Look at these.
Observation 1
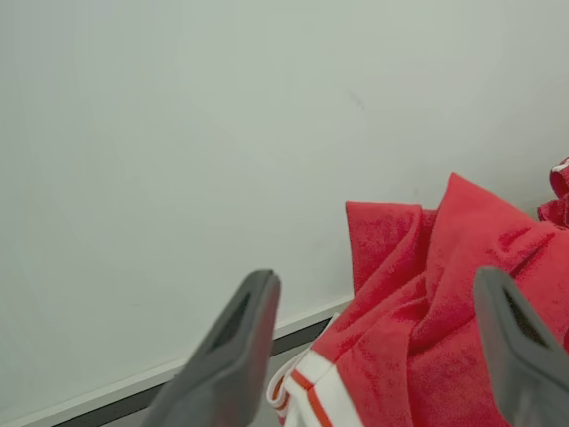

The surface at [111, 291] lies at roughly 0.694 metres from the camera.
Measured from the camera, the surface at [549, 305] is 0.150 metres away.
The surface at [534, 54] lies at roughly 0.833 metres from the camera.
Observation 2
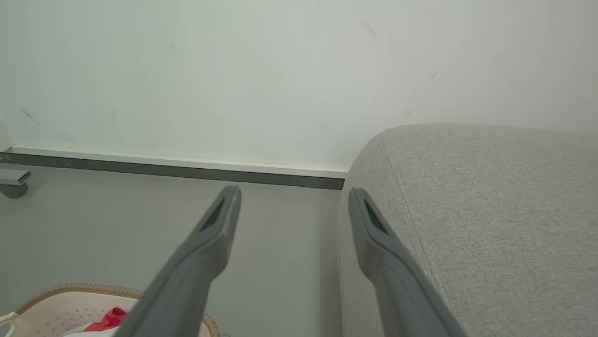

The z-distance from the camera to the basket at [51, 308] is 0.375 metres.
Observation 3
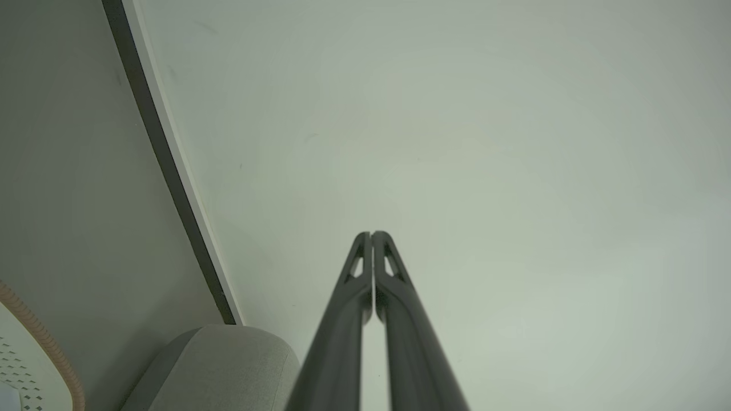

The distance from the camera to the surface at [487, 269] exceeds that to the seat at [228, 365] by 0.207 metres.
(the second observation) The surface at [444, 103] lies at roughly 0.650 metres from the camera.
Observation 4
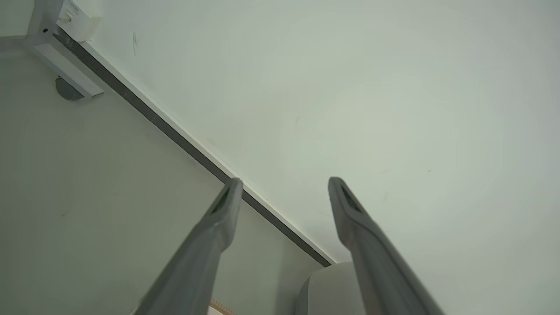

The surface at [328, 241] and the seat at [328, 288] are 0.308 metres apart.
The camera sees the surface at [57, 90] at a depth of 0.524 metres.
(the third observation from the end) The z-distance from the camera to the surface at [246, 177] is 0.817 metres.
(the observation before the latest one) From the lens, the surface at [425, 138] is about 0.619 metres away.
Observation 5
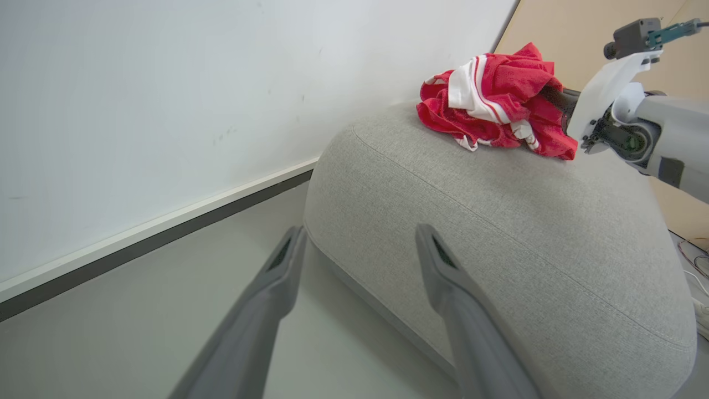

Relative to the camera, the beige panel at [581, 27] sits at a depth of 1.066 metres.
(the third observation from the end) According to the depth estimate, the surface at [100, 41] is 0.493 metres from the camera.
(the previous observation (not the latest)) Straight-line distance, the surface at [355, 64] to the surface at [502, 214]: 0.795 metres.
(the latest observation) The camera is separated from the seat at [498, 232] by 0.323 metres.
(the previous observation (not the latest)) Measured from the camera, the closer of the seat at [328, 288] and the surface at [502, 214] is the seat at [328, 288].
